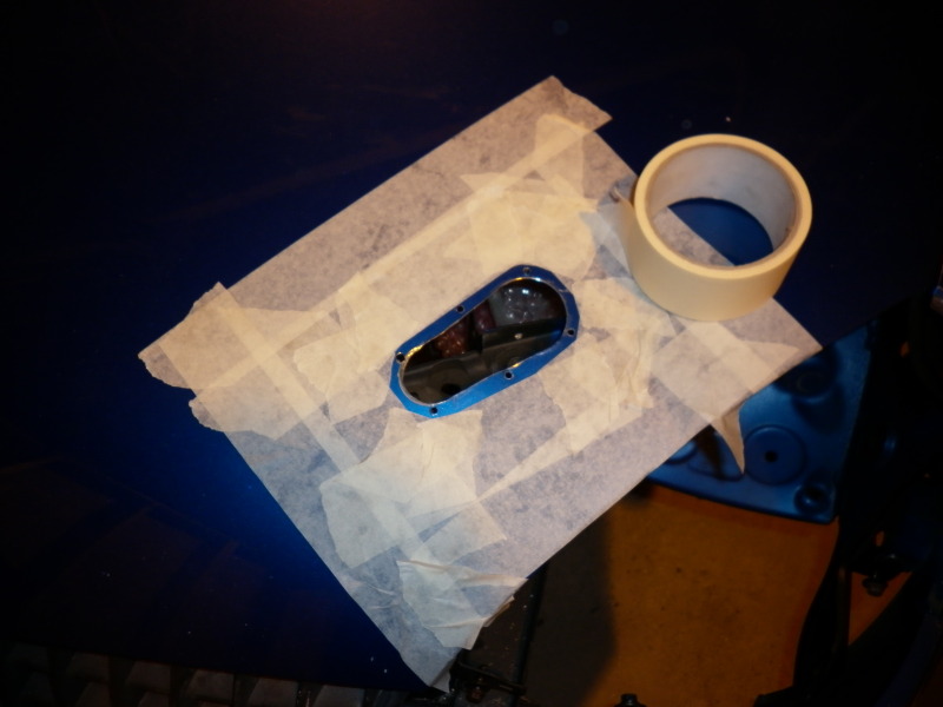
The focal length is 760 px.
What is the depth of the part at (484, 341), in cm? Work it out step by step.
Edges: (402, 405), (569, 290)
Actual span ≈ 11.6 cm
Apparent span = √((569 - 402)² + (405 - 290)²) = 203 px
Distance = focal length × actual span / apparent span = 760 × 11.6 / 203 = 43.4 cm
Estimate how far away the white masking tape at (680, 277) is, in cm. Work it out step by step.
Edges: (619, 225), (811, 225)
Actual span ≈ 10.6 cm
Apparent span = 811 - 619 = 192 px
Distance = focal length × actual span / apparent span = 760 × 10.6 / 192 = 42.0 cm
